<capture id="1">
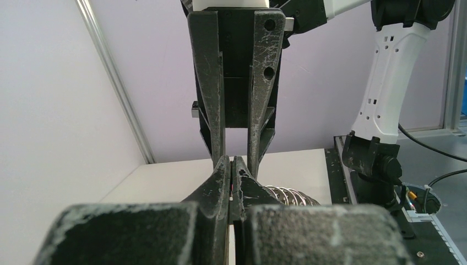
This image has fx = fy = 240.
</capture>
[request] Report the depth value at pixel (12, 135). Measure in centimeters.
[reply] 56.5
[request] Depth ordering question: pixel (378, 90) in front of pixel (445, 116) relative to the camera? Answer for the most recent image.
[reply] yes
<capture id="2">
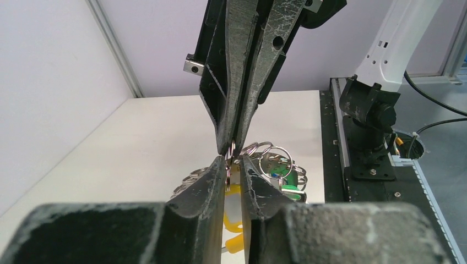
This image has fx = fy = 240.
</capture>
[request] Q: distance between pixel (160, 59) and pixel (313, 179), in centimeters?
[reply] 67.1
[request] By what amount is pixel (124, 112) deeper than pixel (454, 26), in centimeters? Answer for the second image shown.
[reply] 25.0
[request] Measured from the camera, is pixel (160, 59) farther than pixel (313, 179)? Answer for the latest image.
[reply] yes
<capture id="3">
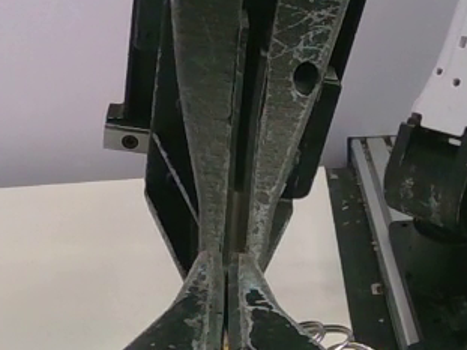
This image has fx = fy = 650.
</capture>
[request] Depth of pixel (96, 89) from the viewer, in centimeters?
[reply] 81.7
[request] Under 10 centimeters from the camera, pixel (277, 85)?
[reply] no
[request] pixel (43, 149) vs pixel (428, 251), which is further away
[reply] pixel (43, 149)
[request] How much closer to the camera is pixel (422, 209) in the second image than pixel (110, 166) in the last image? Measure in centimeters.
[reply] 49.9
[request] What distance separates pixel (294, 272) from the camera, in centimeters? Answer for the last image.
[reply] 60.1
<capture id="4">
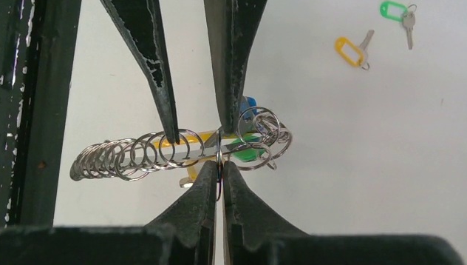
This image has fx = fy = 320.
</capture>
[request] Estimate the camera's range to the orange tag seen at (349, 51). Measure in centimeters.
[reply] 43.5
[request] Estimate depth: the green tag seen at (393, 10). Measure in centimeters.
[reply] 45.6
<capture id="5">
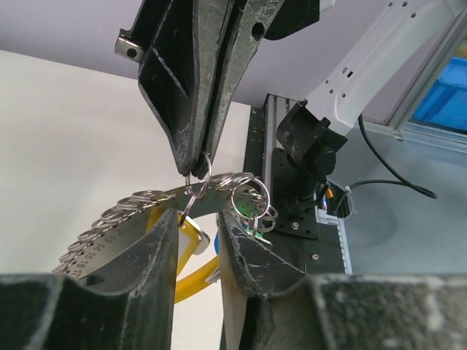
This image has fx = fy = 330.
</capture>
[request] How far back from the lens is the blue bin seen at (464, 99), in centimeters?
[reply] 80.2
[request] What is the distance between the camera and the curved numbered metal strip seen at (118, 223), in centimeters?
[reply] 16.2
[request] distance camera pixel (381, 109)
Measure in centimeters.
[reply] 78.6
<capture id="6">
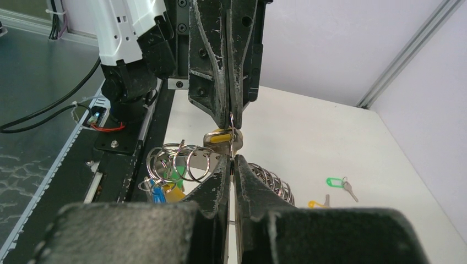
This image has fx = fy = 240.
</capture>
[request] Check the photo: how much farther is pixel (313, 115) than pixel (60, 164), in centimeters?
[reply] 32.1
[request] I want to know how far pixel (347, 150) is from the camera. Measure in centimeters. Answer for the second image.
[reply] 48.9
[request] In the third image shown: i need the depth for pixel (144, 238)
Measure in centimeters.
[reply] 67.7
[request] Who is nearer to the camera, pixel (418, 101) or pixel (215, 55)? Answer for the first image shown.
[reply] pixel (215, 55)
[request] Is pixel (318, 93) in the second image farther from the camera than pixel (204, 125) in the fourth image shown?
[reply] yes
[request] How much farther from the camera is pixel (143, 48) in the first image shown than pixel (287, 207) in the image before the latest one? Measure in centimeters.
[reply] 28.6
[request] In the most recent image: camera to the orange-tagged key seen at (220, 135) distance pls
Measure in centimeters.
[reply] 14.6
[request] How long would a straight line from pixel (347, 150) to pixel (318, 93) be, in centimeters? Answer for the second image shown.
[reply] 26.5
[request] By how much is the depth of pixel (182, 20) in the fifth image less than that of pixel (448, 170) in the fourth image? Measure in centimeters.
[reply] 34.1
